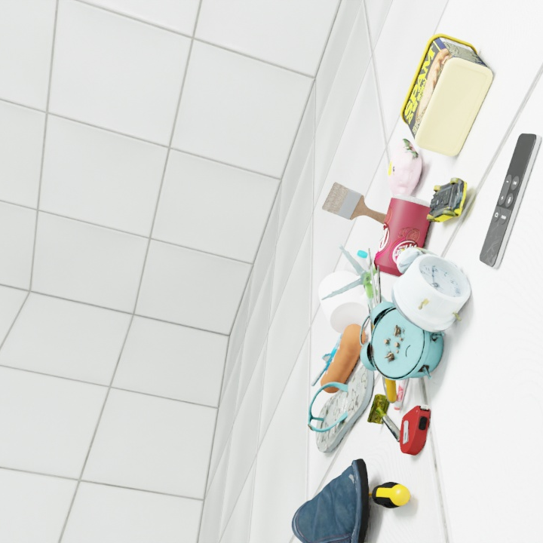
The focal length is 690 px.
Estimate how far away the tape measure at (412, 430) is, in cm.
82.7
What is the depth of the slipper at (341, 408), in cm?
115.0
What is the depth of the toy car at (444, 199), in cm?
89.0
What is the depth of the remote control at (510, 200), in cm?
74.4
